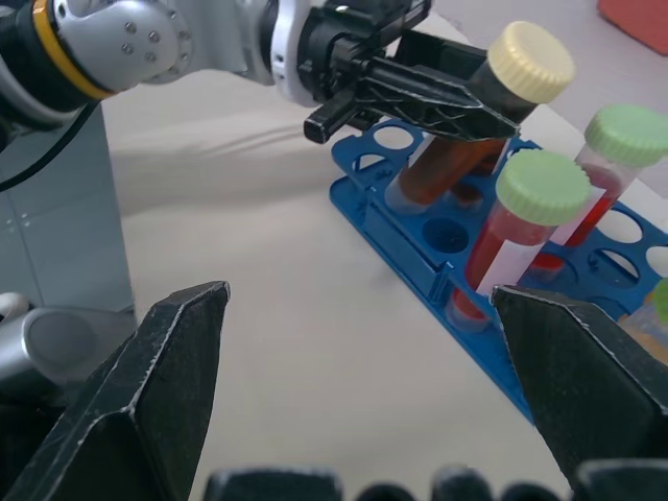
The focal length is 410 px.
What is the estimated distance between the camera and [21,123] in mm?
244

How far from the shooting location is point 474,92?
0.181 meters

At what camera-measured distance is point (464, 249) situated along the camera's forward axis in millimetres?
236

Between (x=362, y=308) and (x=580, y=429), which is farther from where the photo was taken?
(x=362, y=308)

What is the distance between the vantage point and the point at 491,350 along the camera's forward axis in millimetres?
241

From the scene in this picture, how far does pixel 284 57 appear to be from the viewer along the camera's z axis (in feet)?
0.692

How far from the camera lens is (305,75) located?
21.6 cm

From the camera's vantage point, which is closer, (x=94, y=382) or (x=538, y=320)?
(x=94, y=382)

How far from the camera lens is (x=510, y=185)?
16.8 cm

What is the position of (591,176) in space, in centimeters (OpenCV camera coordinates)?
(13.1, -3.7, 20.4)

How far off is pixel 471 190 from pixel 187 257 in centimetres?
19.1

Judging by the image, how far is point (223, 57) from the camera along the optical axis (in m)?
0.235

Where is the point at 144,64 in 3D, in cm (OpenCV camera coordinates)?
(-10.1, -10.2, 22.5)

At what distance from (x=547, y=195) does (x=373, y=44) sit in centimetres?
11.0

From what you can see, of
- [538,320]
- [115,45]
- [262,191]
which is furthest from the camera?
[262,191]

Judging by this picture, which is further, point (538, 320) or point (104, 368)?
point (538, 320)

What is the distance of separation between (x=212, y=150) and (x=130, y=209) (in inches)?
3.17

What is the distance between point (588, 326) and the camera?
0.070 meters

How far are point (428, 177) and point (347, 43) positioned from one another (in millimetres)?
84

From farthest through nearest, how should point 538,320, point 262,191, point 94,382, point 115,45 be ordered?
point 262,191 → point 115,45 → point 538,320 → point 94,382

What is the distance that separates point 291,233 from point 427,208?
0.312 feet

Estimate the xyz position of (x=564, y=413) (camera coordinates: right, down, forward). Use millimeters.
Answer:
(43, 30, 75)

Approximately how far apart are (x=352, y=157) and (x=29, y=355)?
0.977 ft
